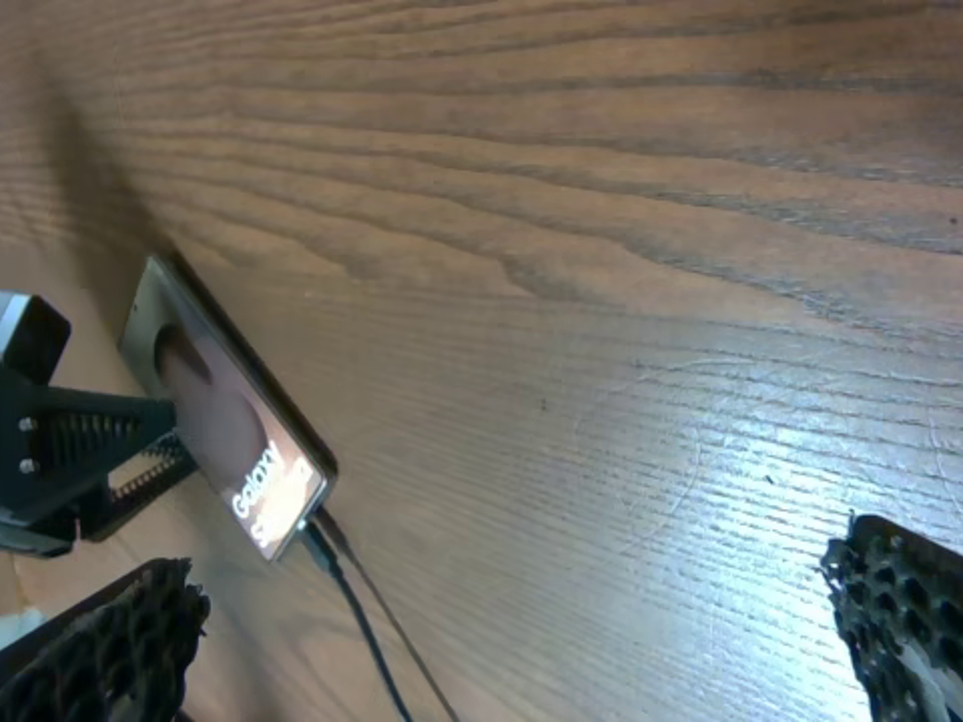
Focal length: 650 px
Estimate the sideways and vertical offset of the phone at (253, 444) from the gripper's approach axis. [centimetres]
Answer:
Shift 11.9 centimetres left and 10.2 centimetres down.
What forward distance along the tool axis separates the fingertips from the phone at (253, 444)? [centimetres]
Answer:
20.3 centimetres more.
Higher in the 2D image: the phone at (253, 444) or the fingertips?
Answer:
In the 2D image, the phone at (253, 444) appears higher than the fingertips.
